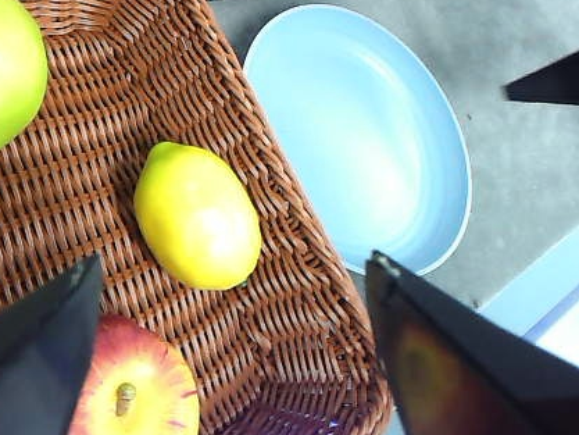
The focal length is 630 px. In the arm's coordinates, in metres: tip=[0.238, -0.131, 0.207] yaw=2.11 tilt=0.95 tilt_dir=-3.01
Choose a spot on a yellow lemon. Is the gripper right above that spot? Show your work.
Yellow lemon: pixel (197, 214)
Going straight down, the gripper lands at: (26, 390)
Offset right in the image ≈ 0.054 m
Offset up in the image ≈ 0.073 m
Image right, in the arm's axes = (cos(yaw), sin(yaw)) = (cos(2.11), sin(2.11)) = (-0.513, 0.858)
Image up, in the arm's axes = (-sin(yaw), cos(yaw)) = (-0.858, -0.513)
Move = offset right * image right + offset up * image up = 0.054 * (-0.513, 0.858) + 0.073 * (-0.858, -0.513) = (-0.090, 0.009) m
Goal = tip + move = (0.238, -0.131) + (-0.090, 0.009) = (0.148, -0.122) m
Length of the move = sqrt((-0.090)^2 + 0.009^2) = 0.090 m
Lined up (within 0.02 m)? 0.090 >= 0.02, so no
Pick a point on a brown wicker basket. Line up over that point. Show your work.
Brown wicker basket: pixel (127, 77)
Going straight down, the gripper lands at: (26, 390)
Offset right in the image ≈ 0.029 m
Offset up in the image ≈ 0.174 m
Image right, in the arm's axes = (cos(yaw), sin(yaw)) = (cos(2.11), sin(2.11)) = (-0.513, 0.858)
Image up, in the arm's axes = (-sin(yaw), cos(yaw)) = (-0.858, -0.513)
Move = offset right * image right + offset up * image up = 0.029 * (-0.513, 0.858) + 0.174 * (-0.858, -0.513) = (-0.164, -0.064) m
Goal = tip + move = (0.238, -0.131) + (-0.164, -0.064) = (0.074, -0.195) m
Length of the move = sqrt((-0.164)^2 + (-0.064)^2) = 0.176 m
Lined up already (within 0.02 m)? 0.176 >= 0.02, so no
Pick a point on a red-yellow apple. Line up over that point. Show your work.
Red-yellow apple: pixel (129, 416)
Going straight down, the gripper lands at: (26, 390)
Offset right in the image ≈ 0.023 m
Offset up in the image ≈ -0.016 m
Image right, in the arm's axes = (cos(yaw), sin(yaw)) = (cos(2.11), sin(2.11)) = (-0.513, 0.858)
Image up, in the arm's axes = (-sin(yaw), cos(yaw)) = (-0.858, -0.513)
Move = offset right * image right + offset up * image up = 0.023 * (-0.513, 0.858) + (-0.016) * (-0.858, -0.513) = (0.002, 0.028) m
Goal = tip + move = (0.238, -0.131) + (0.002, 0.028) = (0.240, -0.103) m
Length of the move = sqrt(0.002^2 + 0.028^2) = 0.028 m
Lined up already (within 0.02 m)? 0.028 >= 0.02, so no
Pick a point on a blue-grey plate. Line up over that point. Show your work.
Blue-grey plate: pixel (364, 132)
Going straight down, the gripper lands at: (26, 390)
Offset right in the image ≈ 0.218 m
Offset up in the image ≈ 0.190 m
Image right, in the arm's axes = (cos(yaw), sin(yaw)) = (cos(2.11), sin(2.11)) = (-0.513, 0.858)
Image up, in the arm's axes = (-sin(yaw), cos(yaw)) = (-0.858, -0.513)
Move = offset right * image right + offset up * image up = 0.218 * (-0.513, 0.858) + 0.190 * (-0.858, -0.513) = (-0.275, 0.090) m
Goal = tip + move = (0.238, -0.131) + (-0.275, 0.090) = (-0.037, -0.041) m
Length of the move = sqrt((-0.275)^2 + 0.090^2) = 0.289 m
Lined up already (within 0.02 m)? 0.289 >= 0.02, so no
